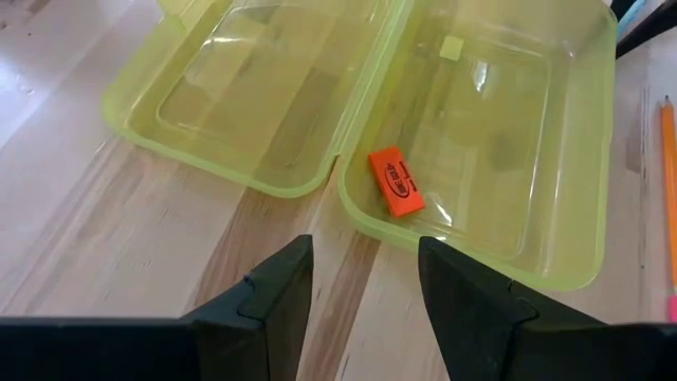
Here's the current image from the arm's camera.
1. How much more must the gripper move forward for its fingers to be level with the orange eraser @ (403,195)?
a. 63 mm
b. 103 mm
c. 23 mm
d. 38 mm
b
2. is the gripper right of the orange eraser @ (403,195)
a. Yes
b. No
b
